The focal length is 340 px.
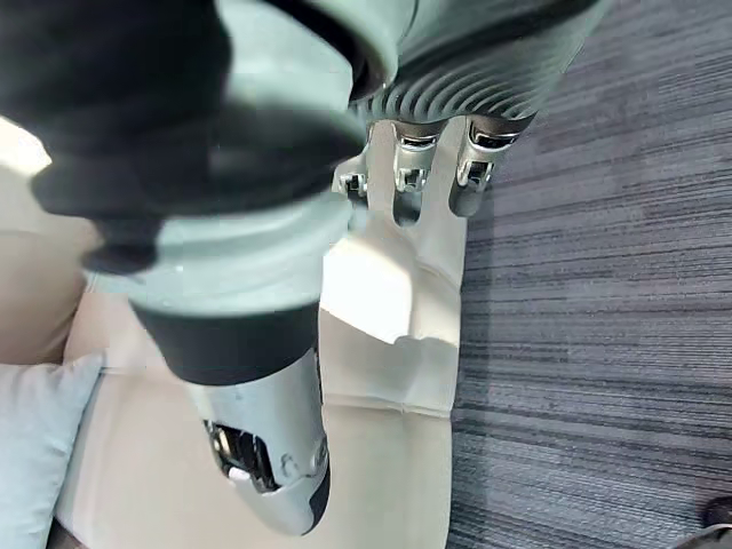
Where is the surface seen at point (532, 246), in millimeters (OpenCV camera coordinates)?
(289, -67, 570)

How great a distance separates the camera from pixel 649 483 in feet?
1.368

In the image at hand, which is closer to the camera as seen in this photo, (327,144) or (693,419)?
(327,144)

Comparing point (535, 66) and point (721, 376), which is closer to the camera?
point (535, 66)

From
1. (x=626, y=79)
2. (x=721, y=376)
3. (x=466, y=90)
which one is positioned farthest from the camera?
(x=626, y=79)

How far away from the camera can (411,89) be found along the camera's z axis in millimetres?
69

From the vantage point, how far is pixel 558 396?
492mm

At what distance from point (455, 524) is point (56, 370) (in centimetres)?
59.6

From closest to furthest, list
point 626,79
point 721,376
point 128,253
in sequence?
point 128,253 < point 721,376 < point 626,79

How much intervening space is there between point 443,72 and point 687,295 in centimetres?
57.1

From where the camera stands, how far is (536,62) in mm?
67

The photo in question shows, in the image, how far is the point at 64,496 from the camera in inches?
16.03

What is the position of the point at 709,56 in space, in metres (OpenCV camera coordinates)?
(0.549, -0.359, 0.516)

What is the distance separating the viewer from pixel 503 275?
0.579 m

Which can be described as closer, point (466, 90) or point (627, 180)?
point (466, 90)

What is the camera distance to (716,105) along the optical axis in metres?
0.492

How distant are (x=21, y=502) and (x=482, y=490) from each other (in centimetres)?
59.4

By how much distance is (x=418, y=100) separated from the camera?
74 mm

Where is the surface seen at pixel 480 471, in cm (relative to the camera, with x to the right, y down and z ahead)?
(18.4, 27.5, 51.3)

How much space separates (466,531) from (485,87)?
1.967 ft

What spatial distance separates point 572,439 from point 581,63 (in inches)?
25.60

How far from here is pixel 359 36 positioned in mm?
45

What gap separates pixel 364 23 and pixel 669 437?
1.904ft
